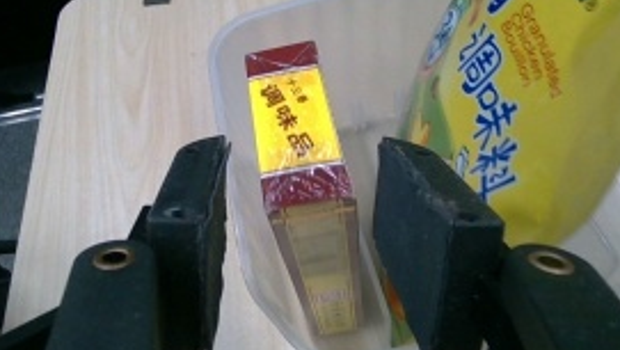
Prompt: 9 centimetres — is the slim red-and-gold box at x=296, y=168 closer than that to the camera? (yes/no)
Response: No

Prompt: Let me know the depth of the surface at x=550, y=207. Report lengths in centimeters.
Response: 13

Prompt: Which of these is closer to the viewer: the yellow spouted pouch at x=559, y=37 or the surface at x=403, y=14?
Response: yellow spouted pouch at x=559, y=37

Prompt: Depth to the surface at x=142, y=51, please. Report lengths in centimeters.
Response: 34

